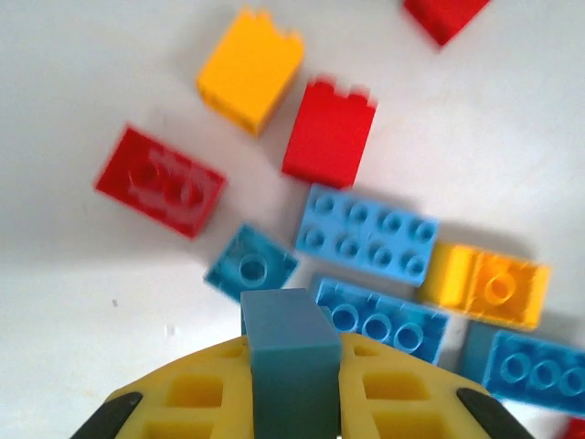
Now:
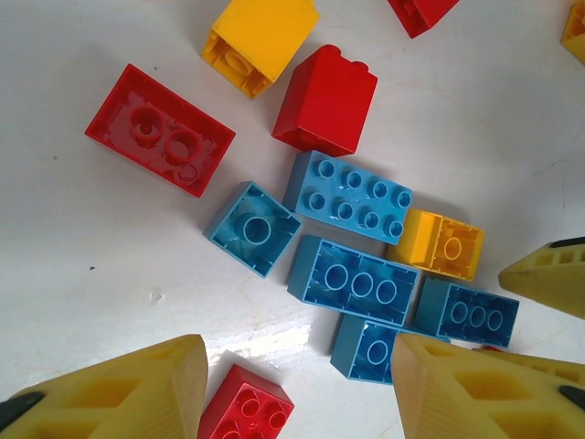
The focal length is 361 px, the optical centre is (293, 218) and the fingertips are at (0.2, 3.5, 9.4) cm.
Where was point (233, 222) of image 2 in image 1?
[228, 264]
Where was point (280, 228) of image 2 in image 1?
[276, 268]
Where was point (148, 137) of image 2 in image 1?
[146, 187]
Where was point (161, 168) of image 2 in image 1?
[160, 214]
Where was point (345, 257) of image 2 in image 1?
[354, 297]
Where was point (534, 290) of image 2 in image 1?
out of view
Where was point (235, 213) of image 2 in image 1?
[230, 255]
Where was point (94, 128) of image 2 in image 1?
[99, 183]
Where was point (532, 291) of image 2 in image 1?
out of view
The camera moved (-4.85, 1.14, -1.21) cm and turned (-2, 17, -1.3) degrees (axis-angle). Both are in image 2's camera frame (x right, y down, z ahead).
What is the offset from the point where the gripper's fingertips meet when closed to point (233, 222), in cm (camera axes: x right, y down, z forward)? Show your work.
In image 1: (228, 264)
Lens distortion: small
Corrected for the turn = (228, 264) rotated by (2, -17, 1.3) degrees = (107, 252)
Disparity in x = 107 - 233 = -126 px
Pixels from centre = 107 - 293 = -186 px
Depth = (focal length × move right - pixels from centre × move ahead) / disparity = (361 × (-4.85) - (-186) × (-1.21)) / (-126) = (-1750.85 - 225.06) / (-126) = -1975.91 / (-126) = 15.7 cm
Right of the camera = (x - centre x) × depth / focal length = (233 - 293) × 15.7 / 361 = -2.6 cm
Down from the camera = (y - centre y) × depth / focal length = (222 - 218) × 15.7 / 361 = 0.2 cm
Offset = (right, down, depth) - fingertips = (-2.6, 0.2, 15.7) - (0.2, 3.5, 9.4) = (-2.8, -3.3, 6.3) cm
Between the fingers? no
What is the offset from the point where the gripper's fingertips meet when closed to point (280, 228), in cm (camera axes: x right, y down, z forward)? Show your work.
In image 1: (276, 268)
Lens distortion: small
Corrected for the turn = (276, 268) rotated by (2, -17, 1.3) degrees = (163, 256)
Disparity in x = 163 - 280 = -117 px
Pixels from centre = 163 - 293 = -130 px
Depth = (focal length × move right - pixels from centre × move ahead) / disparity = (361 × (-4.85) - (-130) × (-1.21)) / (-117) = (-1750.85 - 157.3) / (-117) = -1908.15 / (-117) = 16.3 cm
Right of the camera = (x - centre x) × depth / focal length = (280 - 293) × 16.3 / 361 = -0.6 cm
Down from the camera = (y - centre y) × depth / focal length = (228 - 218) × 16.3 / 361 = 0.5 cm
Offset = (right, down, depth) - fingertips = (-0.6, 0.5, 16.3) - (0.2, 3.5, 9.4) = (-0.8, -3.0, 6.9) cm
Between the fingers? no
